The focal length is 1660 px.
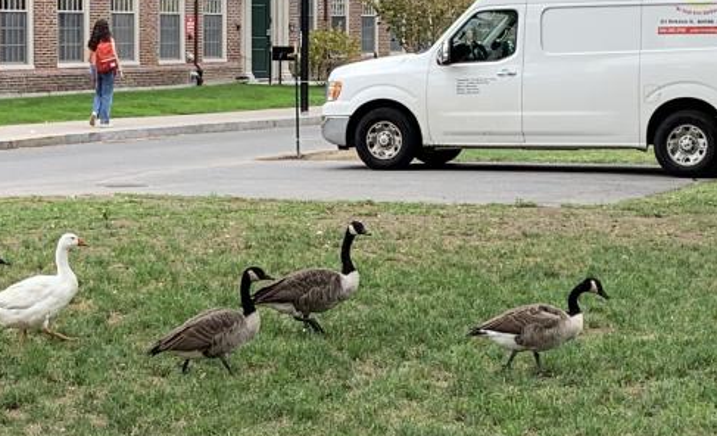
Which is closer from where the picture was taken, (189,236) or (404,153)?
(189,236)

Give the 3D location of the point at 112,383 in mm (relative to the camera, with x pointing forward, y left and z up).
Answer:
(7930, 1176, -792)

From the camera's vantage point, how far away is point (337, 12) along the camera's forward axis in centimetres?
5104

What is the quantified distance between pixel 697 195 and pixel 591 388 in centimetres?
906

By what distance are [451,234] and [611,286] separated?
2.69m

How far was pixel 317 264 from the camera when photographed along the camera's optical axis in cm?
1138

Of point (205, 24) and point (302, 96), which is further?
point (205, 24)

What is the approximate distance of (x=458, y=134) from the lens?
2064 cm

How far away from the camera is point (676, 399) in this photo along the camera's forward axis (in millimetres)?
7563

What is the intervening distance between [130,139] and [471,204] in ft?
43.0

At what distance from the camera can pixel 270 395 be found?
25.2 feet

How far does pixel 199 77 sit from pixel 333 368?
3564 cm

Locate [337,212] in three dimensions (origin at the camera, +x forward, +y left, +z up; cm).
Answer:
(1472, 18, 5)

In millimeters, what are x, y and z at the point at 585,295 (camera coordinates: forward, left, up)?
(10360, -1404, -478)

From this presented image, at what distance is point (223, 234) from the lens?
42.6 ft

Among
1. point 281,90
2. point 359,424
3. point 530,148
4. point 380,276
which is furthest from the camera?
point 281,90

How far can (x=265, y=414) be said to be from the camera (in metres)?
7.33

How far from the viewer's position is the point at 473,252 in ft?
39.8

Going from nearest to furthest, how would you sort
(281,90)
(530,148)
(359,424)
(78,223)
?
(359,424), (78,223), (530,148), (281,90)

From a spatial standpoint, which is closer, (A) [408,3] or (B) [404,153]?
(B) [404,153]

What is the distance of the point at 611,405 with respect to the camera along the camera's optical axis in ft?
24.6

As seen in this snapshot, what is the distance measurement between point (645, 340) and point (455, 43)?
477 inches

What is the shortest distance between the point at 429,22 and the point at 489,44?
79.7 ft
